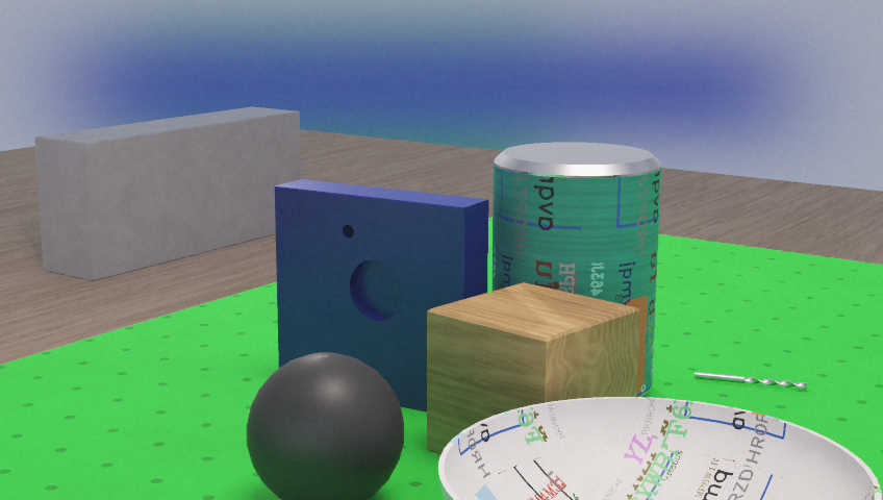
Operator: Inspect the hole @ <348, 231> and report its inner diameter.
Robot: around 0.6 cm
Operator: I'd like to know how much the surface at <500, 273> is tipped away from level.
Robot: around 90 degrees
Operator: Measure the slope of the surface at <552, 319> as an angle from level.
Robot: around 0 degrees
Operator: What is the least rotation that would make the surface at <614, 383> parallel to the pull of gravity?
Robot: around 0 degrees
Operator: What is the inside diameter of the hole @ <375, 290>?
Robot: around 2.7 cm
